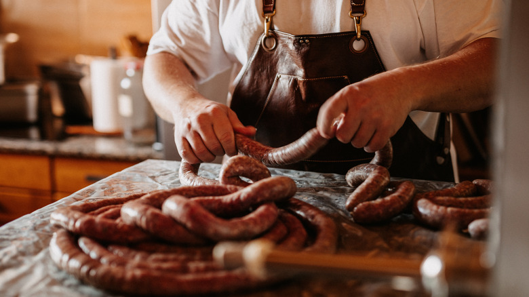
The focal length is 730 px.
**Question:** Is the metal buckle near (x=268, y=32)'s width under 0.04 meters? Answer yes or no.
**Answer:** yes

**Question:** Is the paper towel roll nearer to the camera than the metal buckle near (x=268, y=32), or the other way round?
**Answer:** metal buckle

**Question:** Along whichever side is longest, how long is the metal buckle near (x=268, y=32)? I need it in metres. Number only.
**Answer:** 0.08

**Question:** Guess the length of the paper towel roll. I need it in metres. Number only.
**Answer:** 0.23

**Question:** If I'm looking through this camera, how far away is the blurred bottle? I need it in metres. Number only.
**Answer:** 2.22

